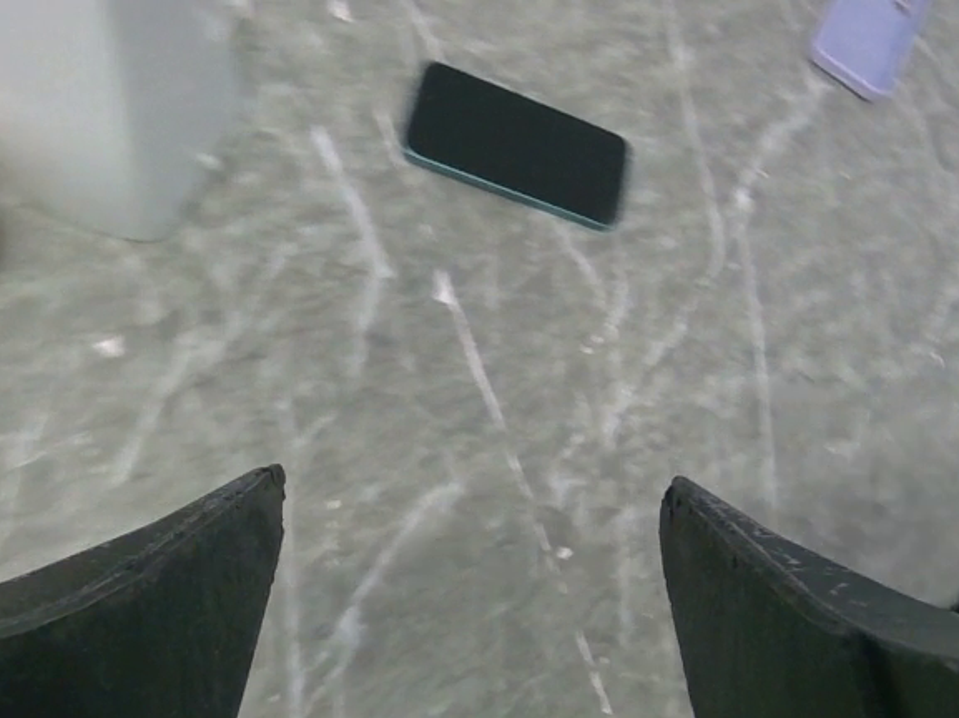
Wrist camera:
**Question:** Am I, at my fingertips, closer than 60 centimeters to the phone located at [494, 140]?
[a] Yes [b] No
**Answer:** a

